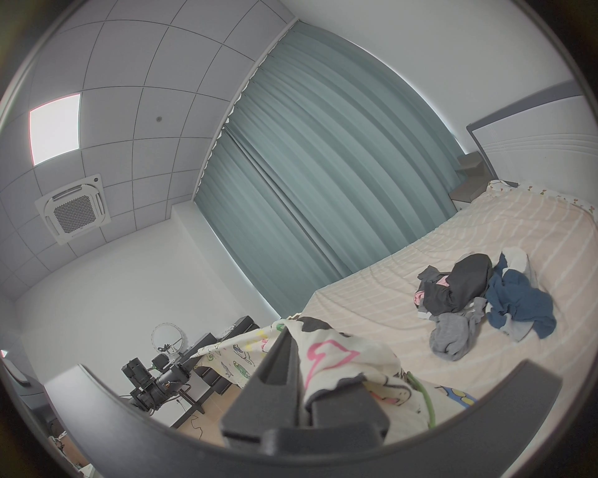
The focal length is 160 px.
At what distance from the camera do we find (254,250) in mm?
2436

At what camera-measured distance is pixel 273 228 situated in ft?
6.819

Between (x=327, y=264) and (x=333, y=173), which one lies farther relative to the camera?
(x=327, y=264)

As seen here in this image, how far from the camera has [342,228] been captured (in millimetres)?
1620

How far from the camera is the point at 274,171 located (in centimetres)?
176.2

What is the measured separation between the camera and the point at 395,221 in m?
1.347

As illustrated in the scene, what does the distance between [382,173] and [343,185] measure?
0.372 meters

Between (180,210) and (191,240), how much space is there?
648mm

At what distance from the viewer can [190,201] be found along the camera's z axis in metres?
2.786

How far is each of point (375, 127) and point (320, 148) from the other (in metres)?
0.552

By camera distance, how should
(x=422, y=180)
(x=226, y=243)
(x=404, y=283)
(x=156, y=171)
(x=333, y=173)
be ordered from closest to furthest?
(x=404, y=283) < (x=422, y=180) < (x=333, y=173) < (x=156, y=171) < (x=226, y=243)

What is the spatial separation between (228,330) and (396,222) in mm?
2725

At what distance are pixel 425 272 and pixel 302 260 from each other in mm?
1459

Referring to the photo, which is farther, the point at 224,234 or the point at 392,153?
the point at 224,234

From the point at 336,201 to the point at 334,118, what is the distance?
2.625ft

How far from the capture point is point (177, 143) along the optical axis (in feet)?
5.235

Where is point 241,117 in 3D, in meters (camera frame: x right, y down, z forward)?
(-0.749, -1.573, 1.700)

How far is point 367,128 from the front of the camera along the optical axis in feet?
3.871

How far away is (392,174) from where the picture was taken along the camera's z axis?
4.016ft

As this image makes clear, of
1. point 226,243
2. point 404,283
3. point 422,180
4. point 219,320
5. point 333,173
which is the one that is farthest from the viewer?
point 226,243

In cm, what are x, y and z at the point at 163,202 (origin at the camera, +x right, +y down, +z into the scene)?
(-236.5, -64.1, 223.5)

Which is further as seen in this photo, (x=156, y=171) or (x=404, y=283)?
(x=156, y=171)

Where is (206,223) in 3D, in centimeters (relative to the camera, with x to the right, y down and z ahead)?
(-177.5, -30.8, 281.9)
